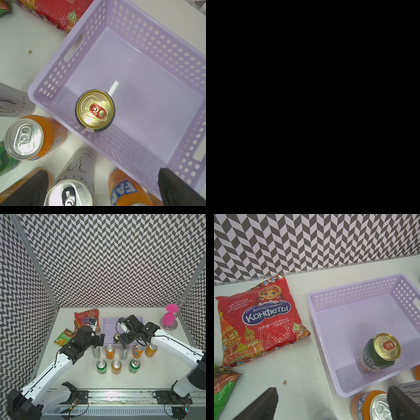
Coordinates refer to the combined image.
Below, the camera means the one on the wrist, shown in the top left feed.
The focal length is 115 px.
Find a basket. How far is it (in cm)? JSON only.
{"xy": [154, 44], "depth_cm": 25.6}
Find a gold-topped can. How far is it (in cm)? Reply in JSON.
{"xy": [95, 110], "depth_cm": 17.6}
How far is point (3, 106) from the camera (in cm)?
18.3
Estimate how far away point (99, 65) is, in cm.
29.7
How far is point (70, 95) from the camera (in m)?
0.286
